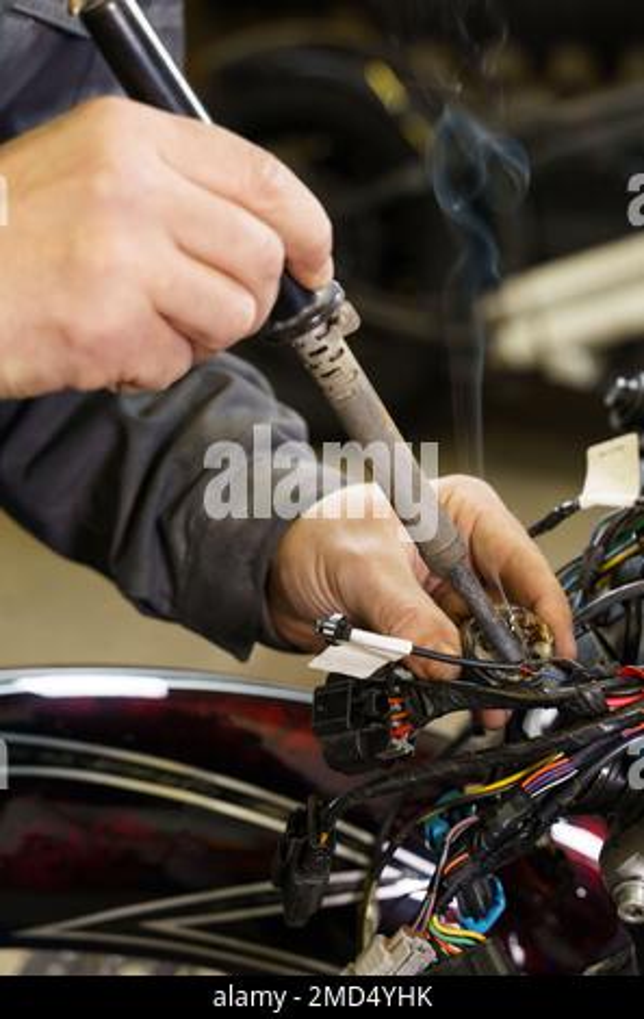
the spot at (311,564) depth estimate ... 93.1 centimetres
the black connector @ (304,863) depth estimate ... 80.5 centimetres
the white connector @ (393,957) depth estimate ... 80.2 centimetres
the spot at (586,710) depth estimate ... 77.3 centimetres
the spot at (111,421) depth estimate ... 101.9 centimetres
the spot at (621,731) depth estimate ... 77.2 centimetres
